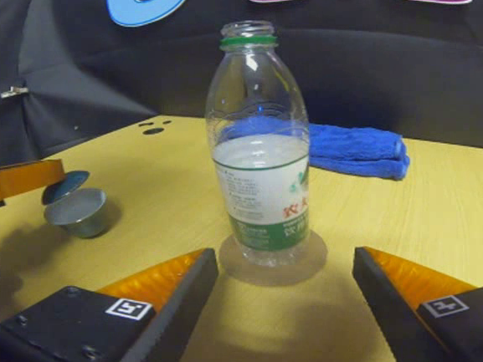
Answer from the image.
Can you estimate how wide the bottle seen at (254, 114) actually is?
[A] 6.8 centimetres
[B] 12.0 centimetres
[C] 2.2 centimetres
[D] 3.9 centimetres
A
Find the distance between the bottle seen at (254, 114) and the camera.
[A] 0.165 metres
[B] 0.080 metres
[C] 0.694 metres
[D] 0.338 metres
A
